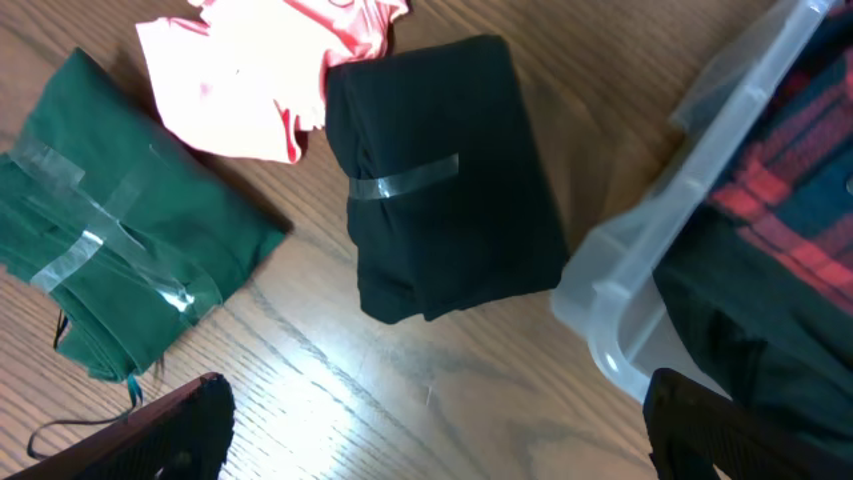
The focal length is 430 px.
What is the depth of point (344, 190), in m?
0.312
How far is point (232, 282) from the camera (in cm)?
26.9
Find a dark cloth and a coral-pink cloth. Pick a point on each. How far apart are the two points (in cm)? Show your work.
Dark cloth: pixel (460, 242), depth ≈ 26.7 cm
Coral-pink cloth: pixel (237, 66), depth ≈ 28.6 cm
Gap across the image ≈ 18.8 cm
Depth gap = 28.6 - 26.7 = 1.9 cm
Straight-line distance = √(gap across the image² + depth gap²) = √(18.8² + 1.9²) = 18.9 cm
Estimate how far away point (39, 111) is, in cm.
26.1
